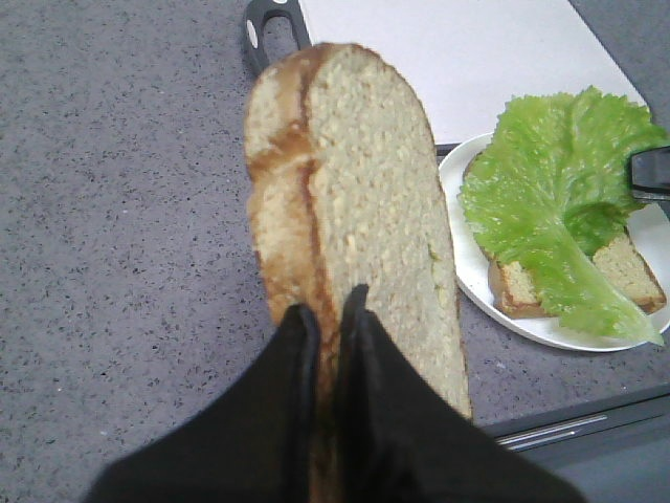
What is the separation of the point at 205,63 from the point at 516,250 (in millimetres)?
290

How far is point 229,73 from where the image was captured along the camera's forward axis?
430 millimetres

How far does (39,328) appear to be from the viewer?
0.947ft

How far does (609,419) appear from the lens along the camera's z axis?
1.013 ft

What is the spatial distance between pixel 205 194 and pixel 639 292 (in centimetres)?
29.7

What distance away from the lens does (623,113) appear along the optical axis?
0.344 m

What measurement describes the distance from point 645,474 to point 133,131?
396 millimetres

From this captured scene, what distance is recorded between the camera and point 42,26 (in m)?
0.428

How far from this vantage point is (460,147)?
0.392 meters

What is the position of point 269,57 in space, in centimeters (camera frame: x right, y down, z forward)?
(-5.8, -14.9, 44.9)

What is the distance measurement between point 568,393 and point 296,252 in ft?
0.873

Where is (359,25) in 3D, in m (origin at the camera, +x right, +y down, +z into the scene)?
(0.022, -0.191, 0.486)

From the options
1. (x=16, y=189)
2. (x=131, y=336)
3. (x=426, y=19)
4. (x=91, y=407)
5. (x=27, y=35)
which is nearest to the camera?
(x=91, y=407)

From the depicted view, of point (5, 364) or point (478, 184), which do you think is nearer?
point (5, 364)

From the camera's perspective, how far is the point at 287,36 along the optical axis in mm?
470

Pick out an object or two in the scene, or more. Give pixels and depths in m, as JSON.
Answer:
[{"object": "white plate", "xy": [525, 326], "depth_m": 0.330}, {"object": "bread", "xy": [356, 177], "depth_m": 0.136}, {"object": "leaf", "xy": [556, 209], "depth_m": 0.342}]

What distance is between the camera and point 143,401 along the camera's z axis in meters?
0.275

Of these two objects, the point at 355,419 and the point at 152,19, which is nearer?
the point at 355,419
